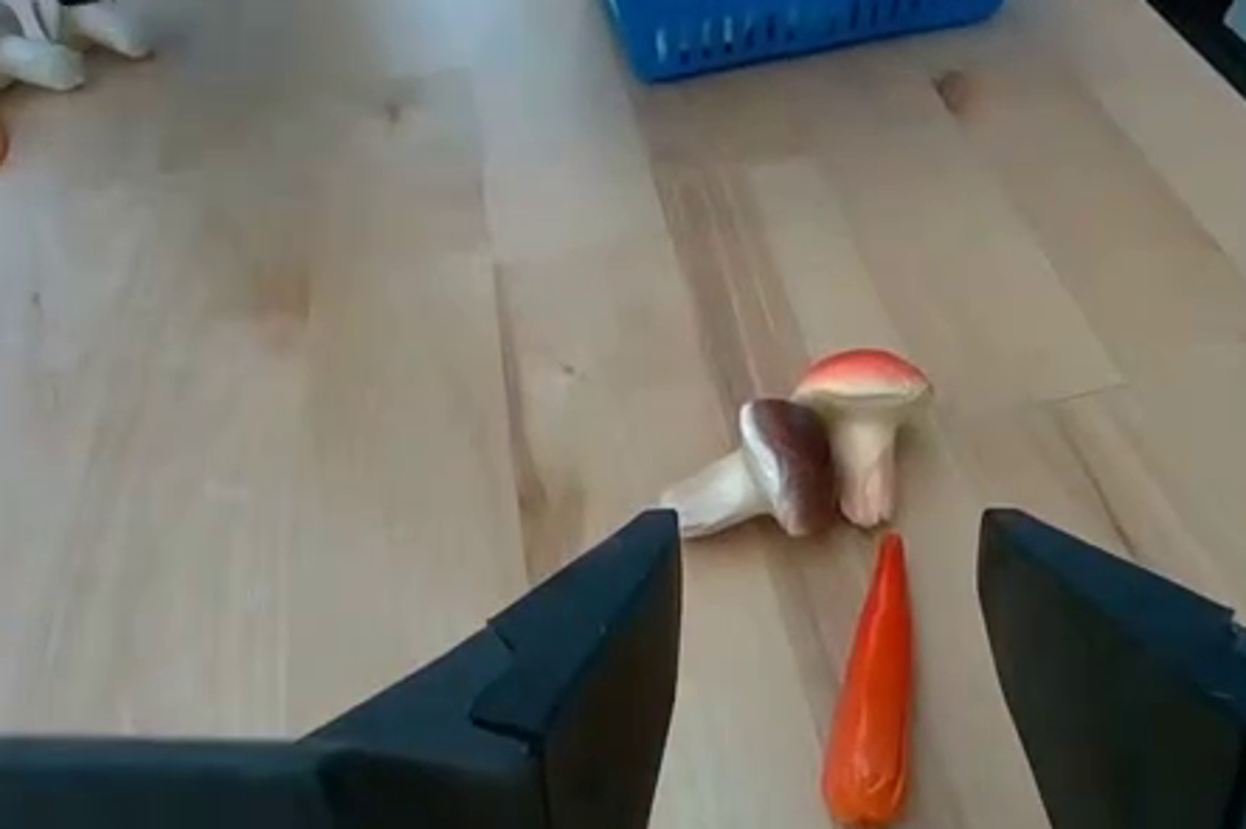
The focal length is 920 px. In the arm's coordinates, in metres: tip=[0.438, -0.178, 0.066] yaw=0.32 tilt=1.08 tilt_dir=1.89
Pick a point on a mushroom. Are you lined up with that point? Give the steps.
Mushroom: pixel (772, 479)
Going straight down, the gripper lands at: (809, 770)
Error right in the picture: about -0.006 m
Error up in the picture: about 0.046 m
Picture right, in the arm's axes = (cos(yaw), sin(yaw)) = (cos(0.32), sin(0.32)) = (0.949, 0.315)
Picture up, in the arm's axes = (-sin(yaw), cos(yaw)) = (-0.315, 0.949)
Move = error right * picture right + error up * picture up = -0.006 * (0.949, 0.315) + 0.046 * (-0.315, 0.949) = (-0.020, 0.042) m
Target = tip + move = (0.438, -0.178) + (-0.020, 0.042) = (0.418, -0.136) m
Length of the move = sqrt((-0.020)^2 + 0.042^2) = 0.047 m
Lined up (within 0.02 m)? 0.047 >= 0.02, so no
